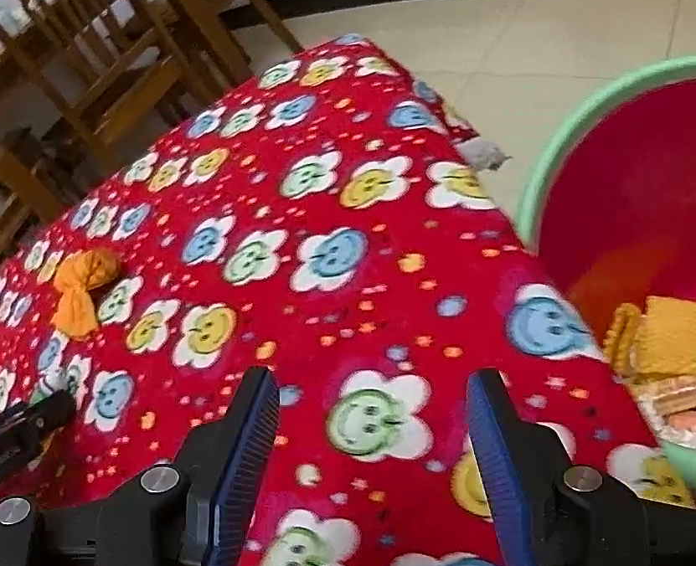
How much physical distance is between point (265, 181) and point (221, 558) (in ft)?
0.872

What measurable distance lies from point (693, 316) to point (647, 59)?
0.974 m

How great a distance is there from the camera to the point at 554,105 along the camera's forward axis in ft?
3.484

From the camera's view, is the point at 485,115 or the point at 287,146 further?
the point at 485,115

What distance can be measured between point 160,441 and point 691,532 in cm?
21.8

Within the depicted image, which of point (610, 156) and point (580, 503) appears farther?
point (610, 156)

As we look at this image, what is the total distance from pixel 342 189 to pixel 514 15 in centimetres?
141.8

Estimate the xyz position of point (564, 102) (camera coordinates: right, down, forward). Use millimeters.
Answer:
(492, -407, 1054)

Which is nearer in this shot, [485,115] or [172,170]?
[172,170]

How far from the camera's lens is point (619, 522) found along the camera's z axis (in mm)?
65

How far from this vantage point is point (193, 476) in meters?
0.081

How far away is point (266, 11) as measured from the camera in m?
1.668

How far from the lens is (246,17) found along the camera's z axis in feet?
7.397

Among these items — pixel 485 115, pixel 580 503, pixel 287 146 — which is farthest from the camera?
pixel 485 115

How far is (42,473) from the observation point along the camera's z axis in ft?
0.827

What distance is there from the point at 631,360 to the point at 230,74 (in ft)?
4.761

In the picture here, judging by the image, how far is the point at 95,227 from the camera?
40.0 cm

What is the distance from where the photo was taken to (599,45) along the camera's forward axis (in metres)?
1.113

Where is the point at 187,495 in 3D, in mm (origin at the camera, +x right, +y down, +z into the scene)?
(-26, 35, 77)

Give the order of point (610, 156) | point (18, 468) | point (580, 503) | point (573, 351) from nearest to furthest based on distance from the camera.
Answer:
point (580, 503) < point (573, 351) < point (18, 468) < point (610, 156)

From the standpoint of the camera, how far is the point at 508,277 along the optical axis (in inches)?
7.52

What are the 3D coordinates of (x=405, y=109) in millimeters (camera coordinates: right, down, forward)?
(33, -101, 290)

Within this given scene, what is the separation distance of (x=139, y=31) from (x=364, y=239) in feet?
4.190
